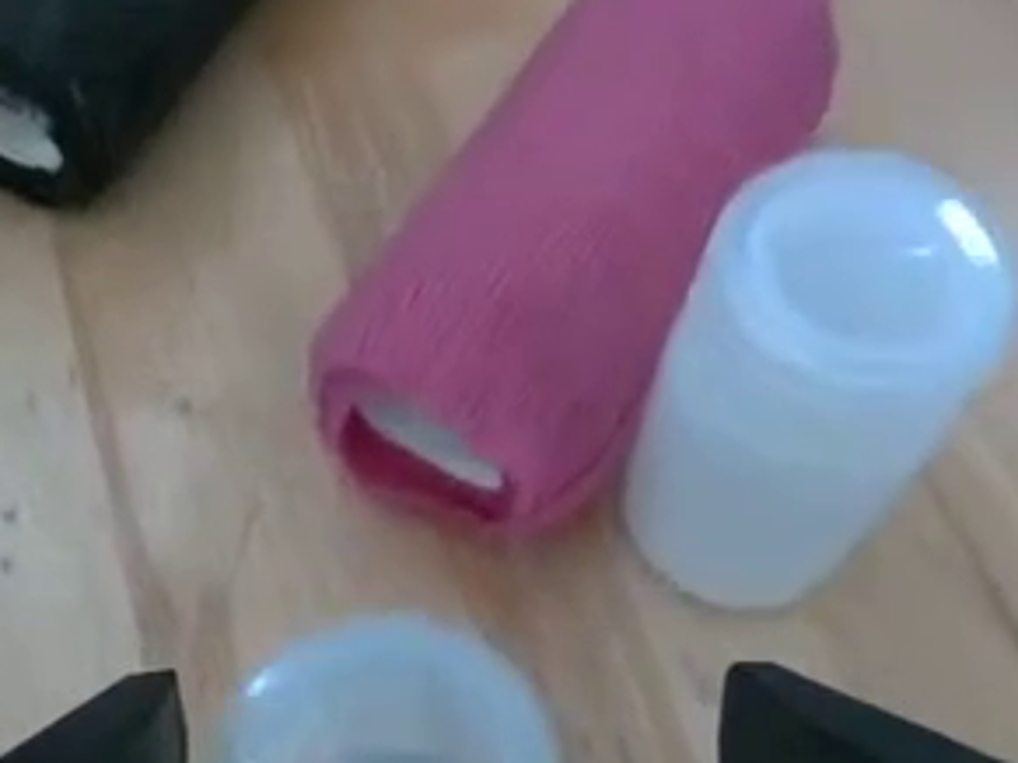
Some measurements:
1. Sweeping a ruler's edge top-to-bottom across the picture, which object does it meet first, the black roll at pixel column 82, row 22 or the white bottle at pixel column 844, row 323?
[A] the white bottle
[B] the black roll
B
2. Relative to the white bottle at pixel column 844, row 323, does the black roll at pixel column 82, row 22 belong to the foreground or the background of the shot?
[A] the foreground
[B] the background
B
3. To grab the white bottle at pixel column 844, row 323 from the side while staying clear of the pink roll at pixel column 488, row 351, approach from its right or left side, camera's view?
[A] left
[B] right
B
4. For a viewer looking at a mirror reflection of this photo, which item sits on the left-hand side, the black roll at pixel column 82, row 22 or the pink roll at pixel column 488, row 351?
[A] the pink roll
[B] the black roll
A
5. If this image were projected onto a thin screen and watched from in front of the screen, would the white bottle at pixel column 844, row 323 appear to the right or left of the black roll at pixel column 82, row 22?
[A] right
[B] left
A
